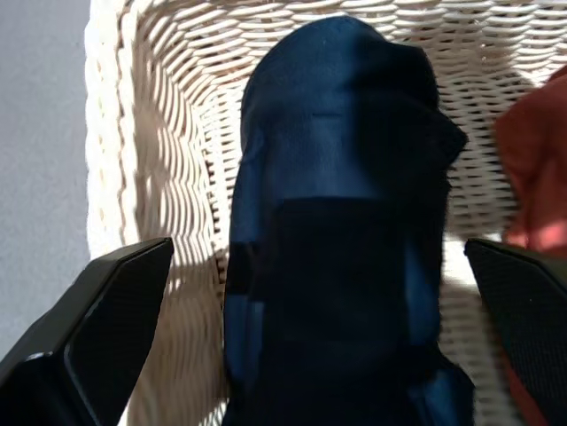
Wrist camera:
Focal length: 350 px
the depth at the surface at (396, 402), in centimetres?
9.4 centimetres
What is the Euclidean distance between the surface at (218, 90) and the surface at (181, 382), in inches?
5.2 inches
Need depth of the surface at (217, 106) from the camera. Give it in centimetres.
17.3 centimetres
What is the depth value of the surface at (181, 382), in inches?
5.0 inches
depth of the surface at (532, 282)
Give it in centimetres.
7.8 centimetres
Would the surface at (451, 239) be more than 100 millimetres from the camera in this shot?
Yes
